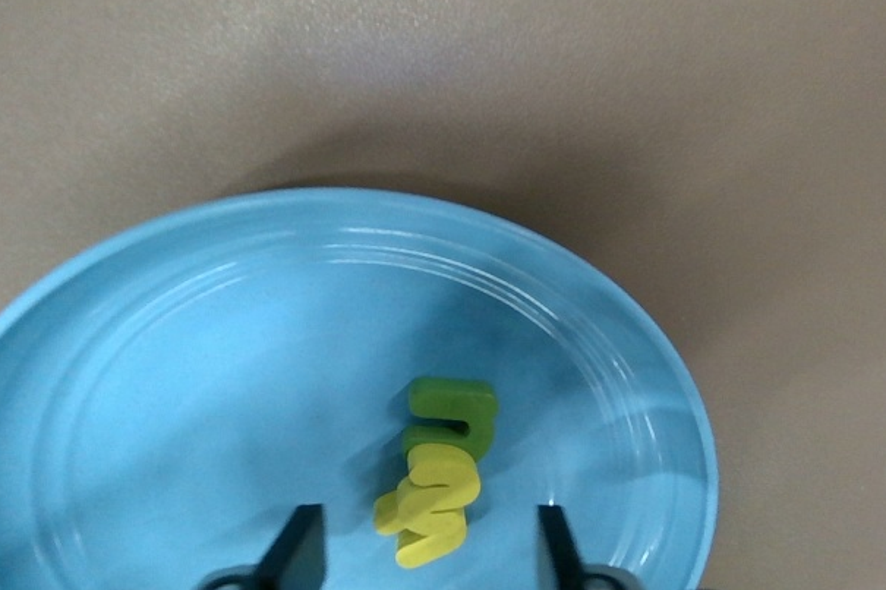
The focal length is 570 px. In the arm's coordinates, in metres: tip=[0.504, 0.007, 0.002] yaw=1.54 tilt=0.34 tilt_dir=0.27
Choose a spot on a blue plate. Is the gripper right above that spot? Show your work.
Blue plate: pixel (202, 376)
Where the gripper would land: (430, 531)
Offset right in the picture ≈ -0.056 m
Offset up in the picture ≈ 0.052 m
Picture right, in the arm's axes = (cos(yaw), sin(yaw)) = (cos(1.54), sin(1.54)) = (0.031, 1.000)
Picture up, in the arm's axes = (-sin(yaw), cos(yaw)) = (-1.000, 0.031)
Move = offset right × picture right + offset up × picture up = -0.056 × (0.031, 1.000) + 0.052 × (-1.000, 0.031) = (-0.054, -0.054) m
Target = tip + move = (0.504, 0.007) + (-0.054, -0.054) = (0.450, -0.047) m
Length of the move = √((-0.054)² + (-0.054)²) = 0.076 m
Lined up (within 0.02 m)? 0.076 ≥ 0.02, so no
